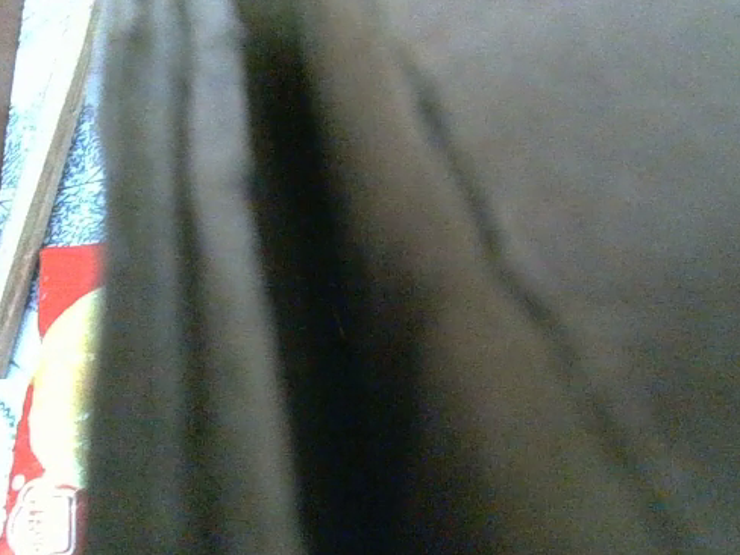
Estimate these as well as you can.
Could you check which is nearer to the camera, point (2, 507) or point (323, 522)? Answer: point (323, 522)
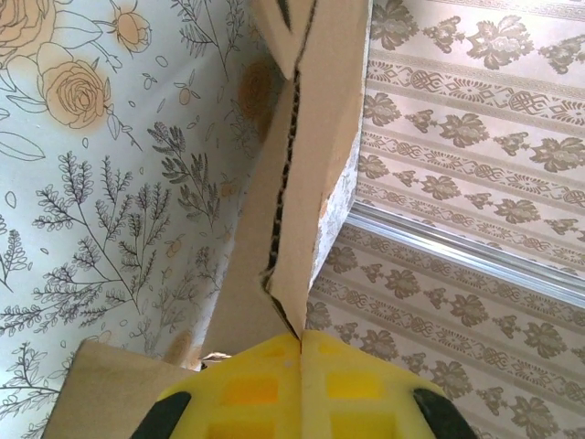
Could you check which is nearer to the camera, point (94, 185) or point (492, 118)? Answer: point (94, 185)
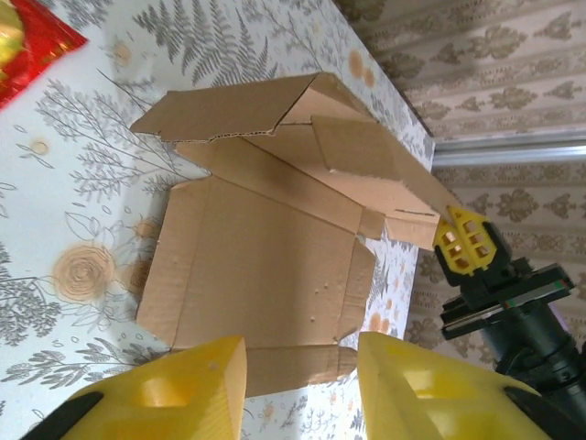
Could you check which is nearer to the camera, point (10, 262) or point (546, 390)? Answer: point (10, 262)
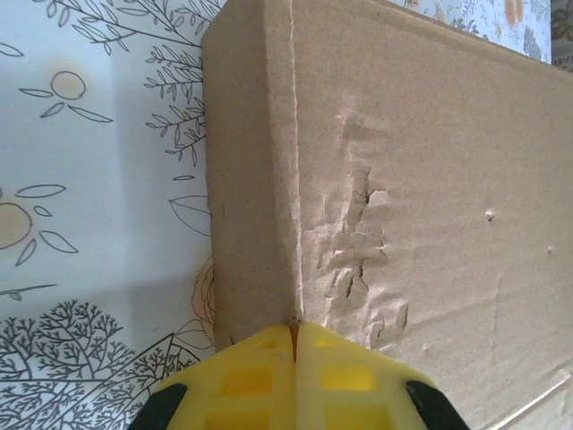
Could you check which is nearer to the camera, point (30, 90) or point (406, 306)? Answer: point (30, 90)
